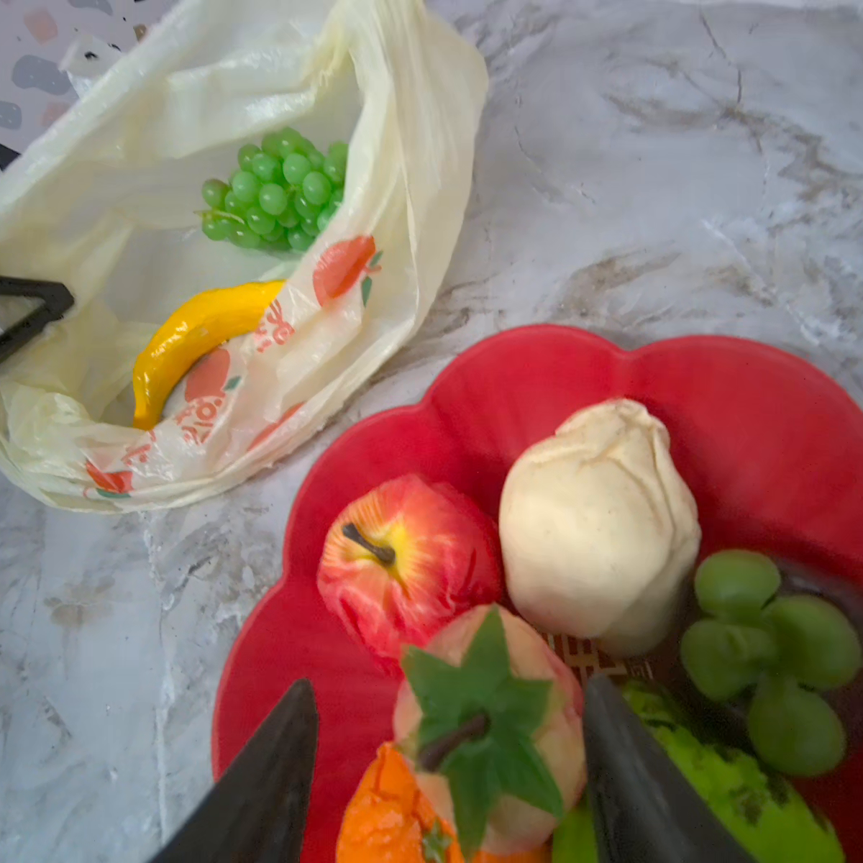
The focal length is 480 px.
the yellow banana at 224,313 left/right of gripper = Left.
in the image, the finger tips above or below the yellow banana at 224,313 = Below.
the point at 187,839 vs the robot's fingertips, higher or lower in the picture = Lower.
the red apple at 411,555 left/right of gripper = Left.
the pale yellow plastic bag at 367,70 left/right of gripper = Left.
